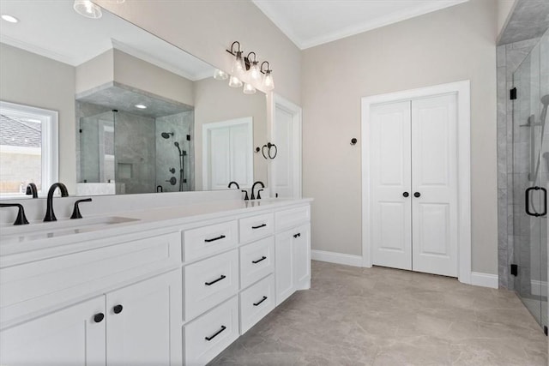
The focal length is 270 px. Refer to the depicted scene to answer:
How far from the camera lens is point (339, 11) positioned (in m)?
3.08

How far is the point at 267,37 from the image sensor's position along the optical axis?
3.04 metres

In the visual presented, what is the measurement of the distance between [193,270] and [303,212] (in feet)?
4.34

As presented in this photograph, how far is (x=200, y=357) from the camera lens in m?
1.37

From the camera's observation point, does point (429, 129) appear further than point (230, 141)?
Yes

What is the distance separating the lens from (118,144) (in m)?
1.60

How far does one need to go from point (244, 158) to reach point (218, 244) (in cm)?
129

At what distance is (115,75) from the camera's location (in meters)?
1.58

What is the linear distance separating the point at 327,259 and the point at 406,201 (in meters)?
1.23

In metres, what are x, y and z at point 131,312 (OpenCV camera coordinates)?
(-0.56, 0.51, 1.07)

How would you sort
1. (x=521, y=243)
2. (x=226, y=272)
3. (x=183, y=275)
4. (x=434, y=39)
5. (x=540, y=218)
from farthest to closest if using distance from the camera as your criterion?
(x=434, y=39)
(x=521, y=243)
(x=540, y=218)
(x=226, y=272)
(x=183, y=275)

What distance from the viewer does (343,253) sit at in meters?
3.50

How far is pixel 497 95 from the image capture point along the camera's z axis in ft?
8.85

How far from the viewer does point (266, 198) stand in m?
2.83

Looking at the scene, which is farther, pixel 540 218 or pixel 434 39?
pixel 434 39

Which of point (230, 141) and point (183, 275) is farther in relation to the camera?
point (230, 141)

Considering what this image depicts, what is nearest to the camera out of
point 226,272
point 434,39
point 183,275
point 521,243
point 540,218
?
point 183,275

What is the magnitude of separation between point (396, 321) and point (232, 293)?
1.31 metres

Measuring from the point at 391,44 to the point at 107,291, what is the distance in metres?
3.62

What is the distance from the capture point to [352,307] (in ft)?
7.48

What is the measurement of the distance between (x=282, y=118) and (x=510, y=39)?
2.43 metres

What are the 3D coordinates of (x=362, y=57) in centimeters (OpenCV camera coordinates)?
(110, -156, 339)

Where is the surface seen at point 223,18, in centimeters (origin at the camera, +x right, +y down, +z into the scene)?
(-45, -146, 241)
